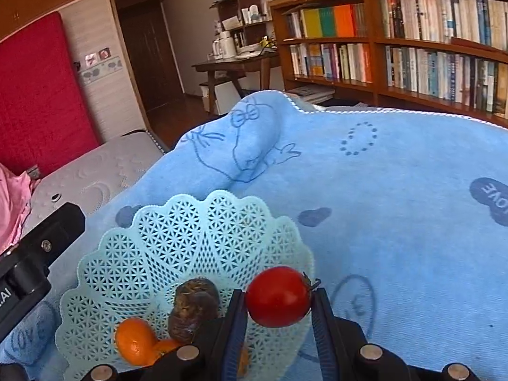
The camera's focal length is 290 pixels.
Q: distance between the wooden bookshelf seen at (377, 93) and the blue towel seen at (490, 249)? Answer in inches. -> 50.7 inches
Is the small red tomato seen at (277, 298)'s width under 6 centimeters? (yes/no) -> yes
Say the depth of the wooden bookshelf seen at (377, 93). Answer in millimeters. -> 1286 millimeters
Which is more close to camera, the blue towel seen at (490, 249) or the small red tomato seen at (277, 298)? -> the small red tomato
